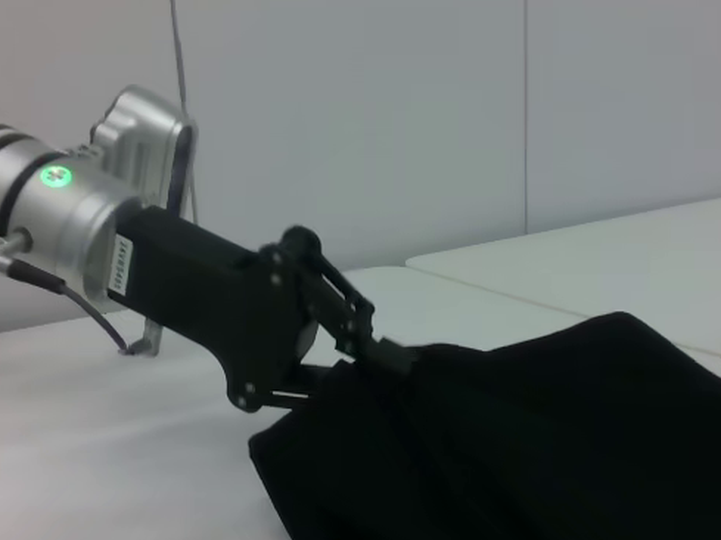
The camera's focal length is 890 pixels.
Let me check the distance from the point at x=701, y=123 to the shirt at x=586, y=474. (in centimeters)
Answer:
Around 83.3 centimeters
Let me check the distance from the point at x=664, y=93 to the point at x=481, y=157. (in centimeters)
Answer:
Around 27.7 centimeters
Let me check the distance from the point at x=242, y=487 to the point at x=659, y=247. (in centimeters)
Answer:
Around 61.0 centimeters
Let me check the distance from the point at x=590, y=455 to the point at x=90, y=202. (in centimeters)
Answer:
Around 26.8 centimeters
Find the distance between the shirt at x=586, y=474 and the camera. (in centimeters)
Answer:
Around 41.2 centimeters
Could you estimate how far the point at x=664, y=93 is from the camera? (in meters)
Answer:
Around 1.088 meters
